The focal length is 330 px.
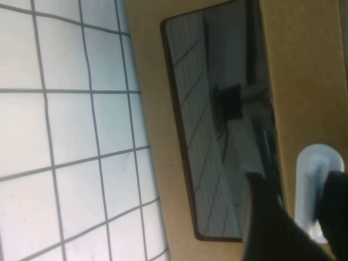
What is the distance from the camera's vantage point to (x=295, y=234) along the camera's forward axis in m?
0.08

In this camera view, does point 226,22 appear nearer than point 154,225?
Yes

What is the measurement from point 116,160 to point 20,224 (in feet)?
0.29

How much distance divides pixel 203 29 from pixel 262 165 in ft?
0.37

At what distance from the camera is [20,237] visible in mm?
188

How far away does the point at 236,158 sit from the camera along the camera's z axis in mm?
256

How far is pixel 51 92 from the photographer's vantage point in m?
0.21

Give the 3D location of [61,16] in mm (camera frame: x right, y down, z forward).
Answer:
(-74, -80, 226)

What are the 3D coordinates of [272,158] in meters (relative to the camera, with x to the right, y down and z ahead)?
(0.075, 0.018, 0.241)

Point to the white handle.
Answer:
(318,169)

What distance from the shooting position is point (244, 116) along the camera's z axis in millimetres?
248

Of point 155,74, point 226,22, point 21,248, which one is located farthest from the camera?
point 155,74

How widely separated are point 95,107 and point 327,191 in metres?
0.17

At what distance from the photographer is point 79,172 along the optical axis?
0.23 metres

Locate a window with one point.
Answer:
[217,125]

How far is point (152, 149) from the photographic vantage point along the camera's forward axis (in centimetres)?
28.7

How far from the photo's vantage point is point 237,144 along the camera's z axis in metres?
0.25

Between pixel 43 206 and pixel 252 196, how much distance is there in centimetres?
14.8

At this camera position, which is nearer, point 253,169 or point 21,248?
point 21,248
